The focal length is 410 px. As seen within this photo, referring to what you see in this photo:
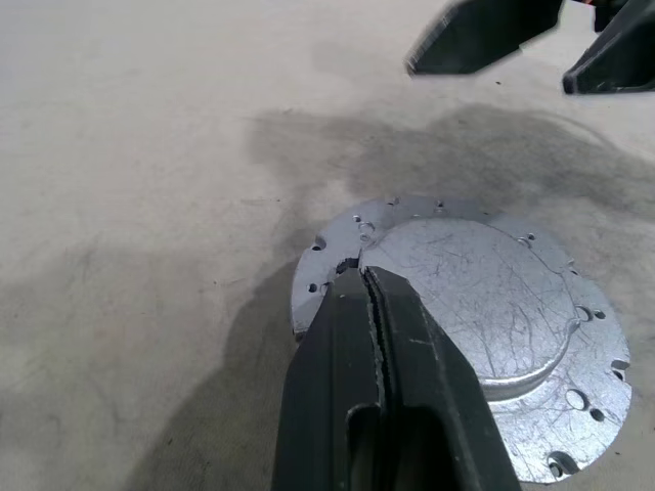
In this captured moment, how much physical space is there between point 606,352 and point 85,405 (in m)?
0.15

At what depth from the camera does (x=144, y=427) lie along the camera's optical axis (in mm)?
118

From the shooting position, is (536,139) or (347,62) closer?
(536,139)

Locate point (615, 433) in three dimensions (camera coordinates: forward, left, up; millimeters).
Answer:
(92, -68, -43)

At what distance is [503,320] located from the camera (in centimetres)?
10.3

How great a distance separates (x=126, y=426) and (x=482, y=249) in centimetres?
12.0

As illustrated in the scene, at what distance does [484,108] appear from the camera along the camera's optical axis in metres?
0.27

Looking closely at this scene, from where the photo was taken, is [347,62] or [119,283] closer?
[119,283]

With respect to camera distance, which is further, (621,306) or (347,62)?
(347,62)

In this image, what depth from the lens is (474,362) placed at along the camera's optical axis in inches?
3.66

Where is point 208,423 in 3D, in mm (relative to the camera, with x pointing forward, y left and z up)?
(120, 37, -53)

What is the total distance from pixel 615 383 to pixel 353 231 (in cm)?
8.2

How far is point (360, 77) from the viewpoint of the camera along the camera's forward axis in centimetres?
28.6

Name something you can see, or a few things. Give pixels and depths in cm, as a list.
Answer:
- grey lid [481,307]: 10.5 cm

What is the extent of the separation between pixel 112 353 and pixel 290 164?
0.12m

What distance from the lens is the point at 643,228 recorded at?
7.92 inches

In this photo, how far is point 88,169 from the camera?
0.20m

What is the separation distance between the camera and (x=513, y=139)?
0.25 meters
